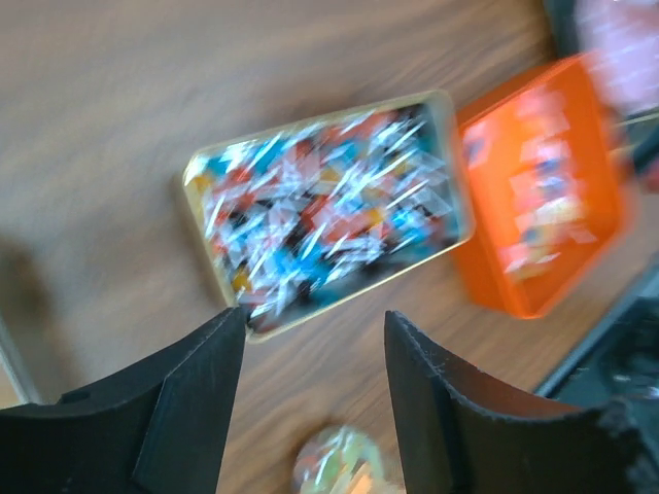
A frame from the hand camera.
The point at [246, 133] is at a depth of 0.28m.
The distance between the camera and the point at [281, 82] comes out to 0.28m.
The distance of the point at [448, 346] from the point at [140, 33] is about 0.35m.
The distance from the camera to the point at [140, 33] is 0.24m.
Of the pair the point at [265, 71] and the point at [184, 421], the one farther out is the point at [265, 71].
